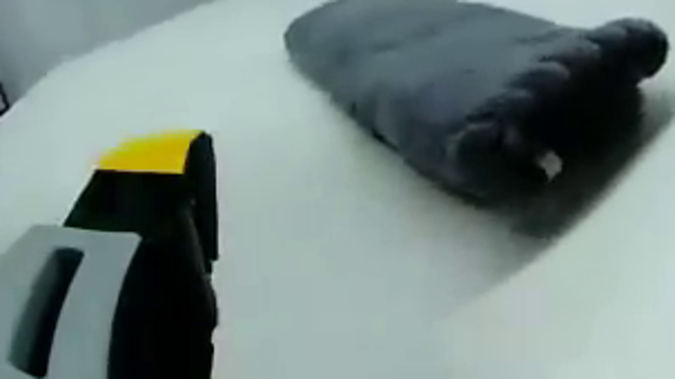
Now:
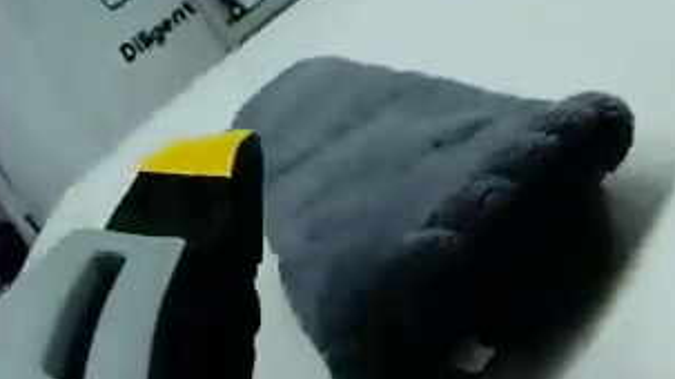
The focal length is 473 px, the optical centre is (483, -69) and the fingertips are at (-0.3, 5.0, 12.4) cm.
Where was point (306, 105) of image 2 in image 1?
[376, 18]
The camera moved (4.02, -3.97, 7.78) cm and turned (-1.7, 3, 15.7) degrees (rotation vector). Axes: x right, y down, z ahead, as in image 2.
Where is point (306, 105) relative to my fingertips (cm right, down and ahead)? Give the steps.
Match in image 1: (376, 18)
Lens distortion: too large to triangulate
Depth ≈ 28.8 cm
Right of the camera ≈ -12.0 cm
Down from the camera ≈ 11.8 cm
Offset = (right, down, depth) - fingertips = (-12.0, 11.8, 28.8) - (-0.3, 5.0, 12.4) = (-11.7, 6.8, 16.4) cm
Would closing now pinch that exact spot? no
